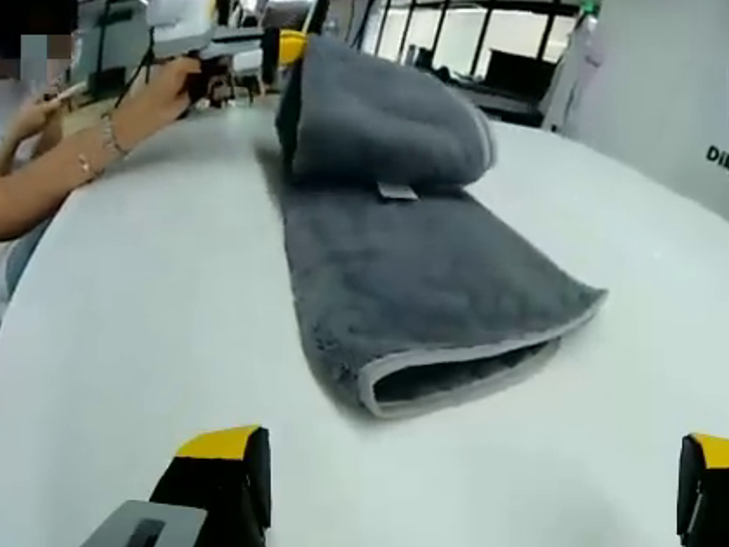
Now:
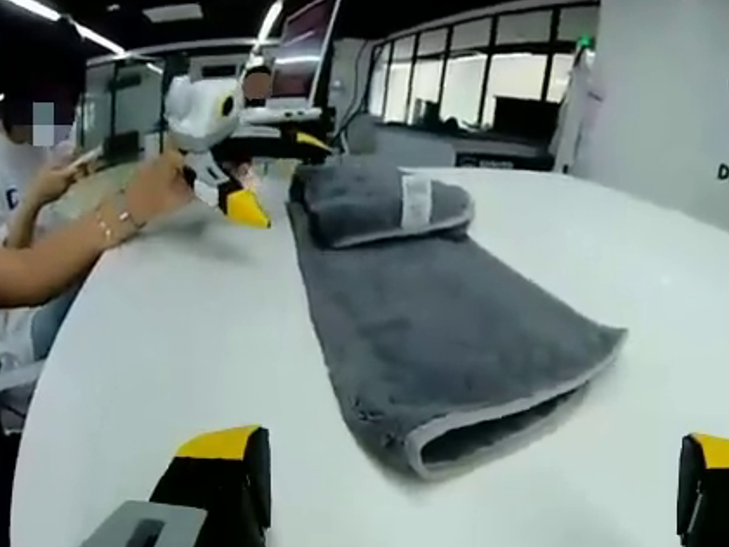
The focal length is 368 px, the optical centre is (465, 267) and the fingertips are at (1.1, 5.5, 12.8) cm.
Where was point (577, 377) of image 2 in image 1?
[548, 331]
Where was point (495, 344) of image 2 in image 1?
[466, 286]
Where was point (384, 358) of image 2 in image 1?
[350, 287]
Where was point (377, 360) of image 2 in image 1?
[343, 288]
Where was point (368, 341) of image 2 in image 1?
[337, 268]
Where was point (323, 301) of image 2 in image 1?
[297, 226]
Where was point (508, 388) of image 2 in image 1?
[474, 332]
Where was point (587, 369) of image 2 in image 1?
[560, 324]
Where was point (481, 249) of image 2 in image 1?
[464, 191]
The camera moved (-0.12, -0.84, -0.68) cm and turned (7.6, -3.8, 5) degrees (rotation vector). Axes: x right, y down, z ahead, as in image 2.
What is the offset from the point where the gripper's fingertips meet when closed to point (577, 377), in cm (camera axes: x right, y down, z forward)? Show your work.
Same point in image 1: (548, 331)
Lens distortion: small
With the camera's turn undone = (548, 331) rotated by (-7.6, 3.8, -5) degrees = (585, 375)
Disparity in x = 585 − 577 = 8 px, too small to triangulate
Depth by eye ≈ 19.1 cm
Right of the camera ≈ 6.2 cm
Down from the camera ≈ 6.1 cm
From the fingertips = (right, down, depth) − fingertips = (6.2, 6.1, 19.1) − (1.1, 5.5, 12.8) = (5.1, 0.6, 6.3) cm
Between the fingers? no
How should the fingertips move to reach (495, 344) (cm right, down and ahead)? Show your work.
Same point in image 1: (466, 286)
Lens distortion: too large to triangulate
Depth by eye ≈ 22.0 cm
Right of the camera = (x − centre x) × depth ÷ focal length = (495 − 465) × 22.0 ÷ 368 = 1.8 cm
Down from the camera = (y − centre y) × depth ÷ focal length = (344 − 267) × 22.0 ÷ 368 = 4.6 cm
From the fingertips = (right, down, depth) − fingertips = (1.8, 4.6, 22.0) − (1.1, 5.5, 12.8) = (0.7, -0.9, 9.2) cm
Between the fingers? no
